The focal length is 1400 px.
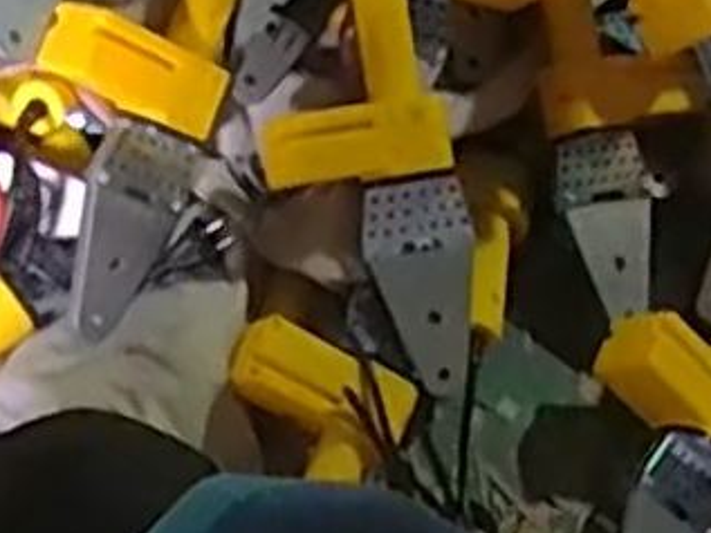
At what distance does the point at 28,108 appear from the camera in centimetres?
83.5

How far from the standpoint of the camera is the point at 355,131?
33.84 inches

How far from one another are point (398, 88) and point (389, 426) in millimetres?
209

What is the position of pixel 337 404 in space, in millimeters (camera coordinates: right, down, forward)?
(-11, 83, 838)

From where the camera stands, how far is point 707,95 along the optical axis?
3.154ft

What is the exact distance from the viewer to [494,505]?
88.5cm

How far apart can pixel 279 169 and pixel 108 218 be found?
0.11 metres

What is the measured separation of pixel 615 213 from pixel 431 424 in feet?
0.62

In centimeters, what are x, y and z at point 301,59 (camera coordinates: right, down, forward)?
(-3.5, -13.4, 90.6)

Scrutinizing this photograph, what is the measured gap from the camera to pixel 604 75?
0.93 metres

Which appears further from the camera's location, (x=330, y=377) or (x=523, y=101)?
(x=523, y=101)

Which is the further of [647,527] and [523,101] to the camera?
[523,101]

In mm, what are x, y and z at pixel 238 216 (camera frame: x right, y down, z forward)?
(-77, -33, 918)

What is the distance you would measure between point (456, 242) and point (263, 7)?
0.639 feet

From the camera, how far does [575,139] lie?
92.5 centimetres

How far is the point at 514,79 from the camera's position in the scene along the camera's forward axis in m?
0.95

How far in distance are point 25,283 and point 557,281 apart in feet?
1.17

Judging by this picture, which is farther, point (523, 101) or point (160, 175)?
point (523, 101)

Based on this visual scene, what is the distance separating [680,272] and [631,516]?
0.796 feet

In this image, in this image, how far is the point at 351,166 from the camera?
86.2 centimetres

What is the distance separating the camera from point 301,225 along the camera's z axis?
91.4 cm
